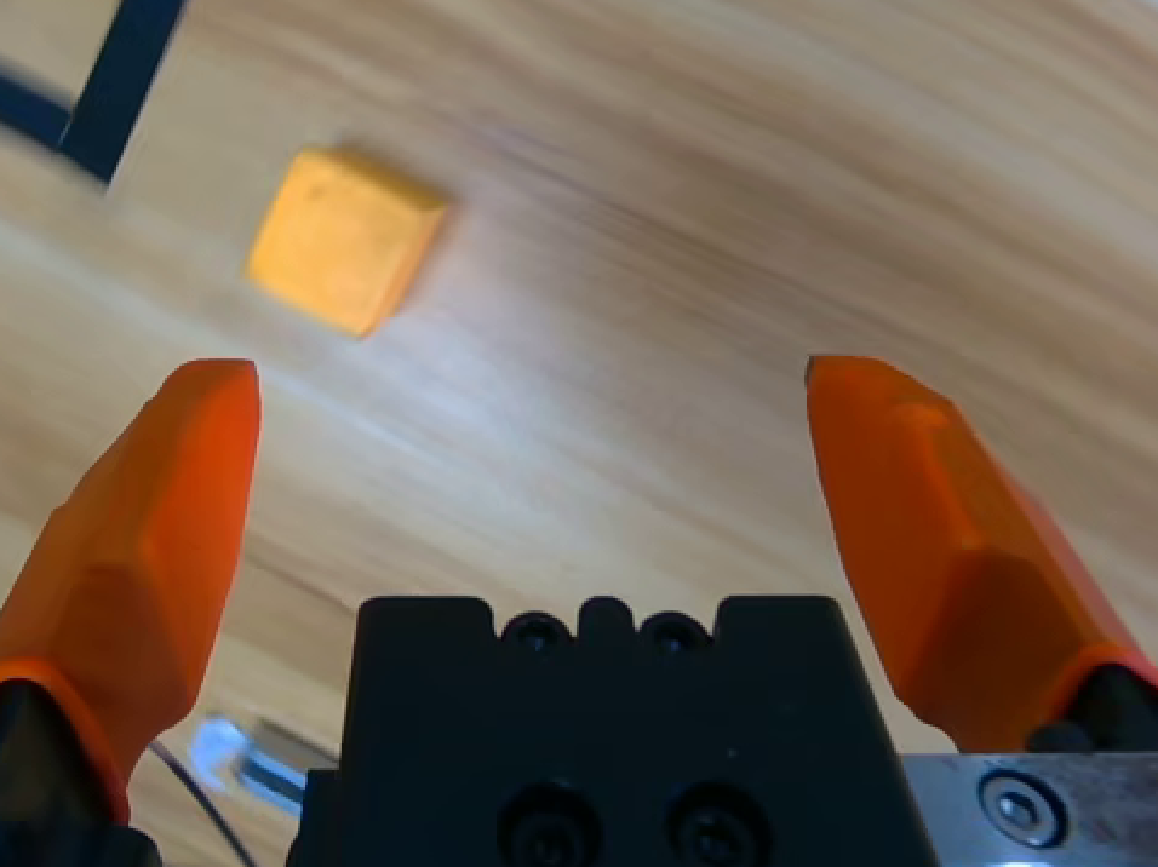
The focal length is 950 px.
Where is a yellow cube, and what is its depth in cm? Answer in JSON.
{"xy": [347, 240], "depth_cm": 26.5}
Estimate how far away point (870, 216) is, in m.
0.277
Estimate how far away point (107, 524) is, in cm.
10.3
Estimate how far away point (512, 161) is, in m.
0.287
